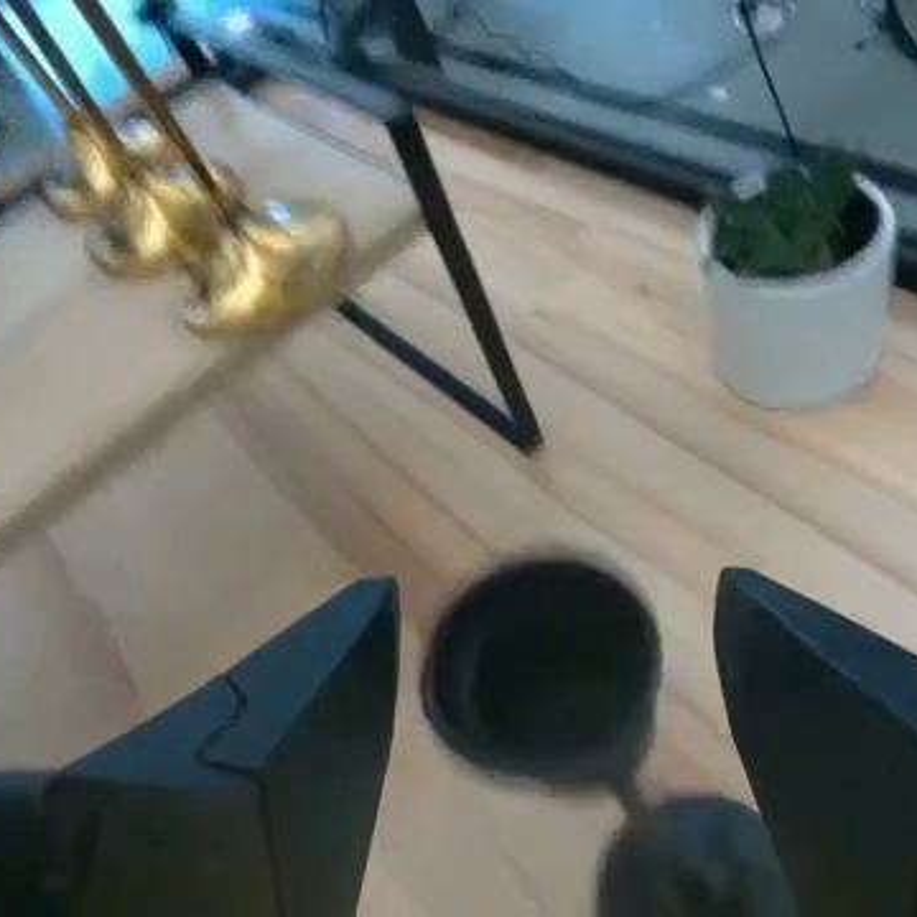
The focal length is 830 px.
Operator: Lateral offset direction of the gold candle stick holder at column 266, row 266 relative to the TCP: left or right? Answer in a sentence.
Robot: Relative to the gripper, the gold candle stick holder at column 266, row 266 is on the left.
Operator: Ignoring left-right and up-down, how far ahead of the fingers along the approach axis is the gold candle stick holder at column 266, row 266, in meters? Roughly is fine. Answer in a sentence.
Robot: In the gripper's forward direction, the gap from the tips to the gold candle stick holder at column 266, row 266 measures 0.18 meters.
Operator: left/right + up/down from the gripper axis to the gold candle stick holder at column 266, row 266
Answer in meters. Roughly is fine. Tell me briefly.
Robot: Shift 0.09 meters to the left and 0.02 meters up.
